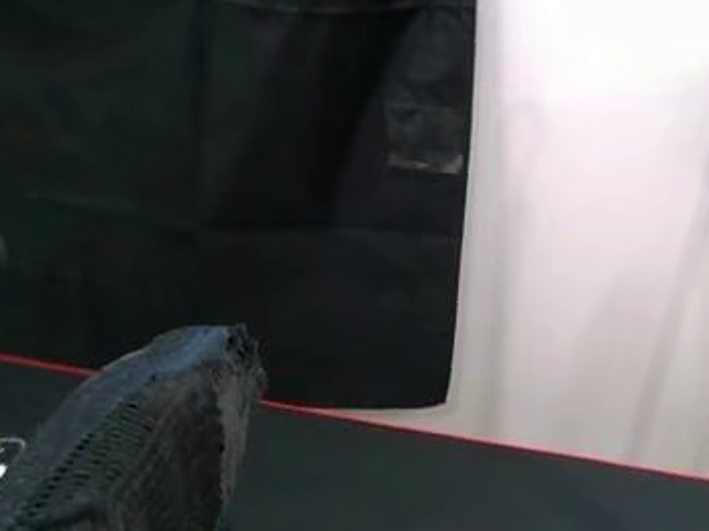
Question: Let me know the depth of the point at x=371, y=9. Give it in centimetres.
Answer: It's about 65.9 centimetres away.

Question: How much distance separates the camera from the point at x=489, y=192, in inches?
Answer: The depth is 31.1 inches.

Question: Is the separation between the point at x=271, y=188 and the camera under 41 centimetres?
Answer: Nope.

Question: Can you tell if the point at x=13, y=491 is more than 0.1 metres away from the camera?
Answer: Nope.

